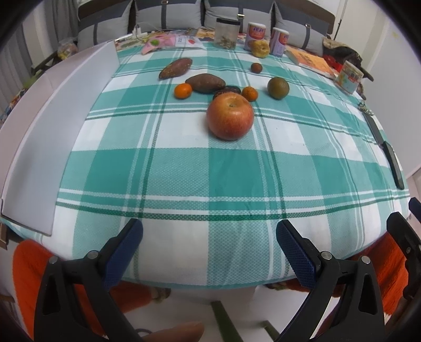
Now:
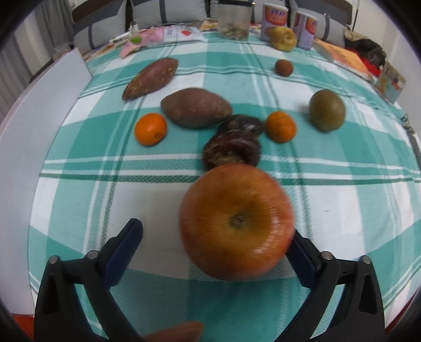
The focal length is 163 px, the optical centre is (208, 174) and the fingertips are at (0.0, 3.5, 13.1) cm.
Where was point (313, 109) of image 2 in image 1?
[269, 87]
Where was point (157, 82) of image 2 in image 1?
[181, 71]
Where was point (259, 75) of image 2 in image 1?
[240, 72]
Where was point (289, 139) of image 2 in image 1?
[254, 99]
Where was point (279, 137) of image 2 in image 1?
[249, 97]
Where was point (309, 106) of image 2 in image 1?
[267, 86]
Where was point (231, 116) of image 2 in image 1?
[225, 86]
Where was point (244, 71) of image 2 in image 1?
[231, 69]
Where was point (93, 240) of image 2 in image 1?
[146, 139]
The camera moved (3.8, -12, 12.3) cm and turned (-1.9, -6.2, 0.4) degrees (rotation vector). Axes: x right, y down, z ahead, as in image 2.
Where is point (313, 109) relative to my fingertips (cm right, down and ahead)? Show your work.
Match in image 1: (269, 87)
Lens distortion: too large to triangulate
Depth: about 14.5 cm
Right of the camera: about 11.8 cm
Down from the camera: about -7.3 cm
Offset = (right, down, depth) - fingertips = (11.8, -7.3, 14.5) - (0.0, 3.5, 13.1) = (11.8, -10.8, 1.4) cm
Between the fingers? no
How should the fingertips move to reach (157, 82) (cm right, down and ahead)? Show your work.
Match in image 1: (181, 71)
Lens distortion: large, but it mostly cancels out here
Without the rotation = (181, 71) rotated by (1.9, 6.2, -0.4) degrees = (198, 65)
Parallax in x = 198 - 157 = 41 px
Pixels from centre = 198 - 208 = -10 px
Depth = (focal length * move right - pixels from centre * move ahead) / parallax = (163 * 3.8 - (-10) * 12.3) / 41 = (619.4 - (-123)) / 41 = 742.4 / 41 = 18.1 cm
Right of the camera: about -6.6 cm
Down from the camera: about -11.9 cm
Offset = (right, down, depth) - fingertips = (-6.6, -11.9, 18.1) - (0.0, 3.5, 13.1) = (-6.6, -15.4, 5.0) cm
Between the fingers? no
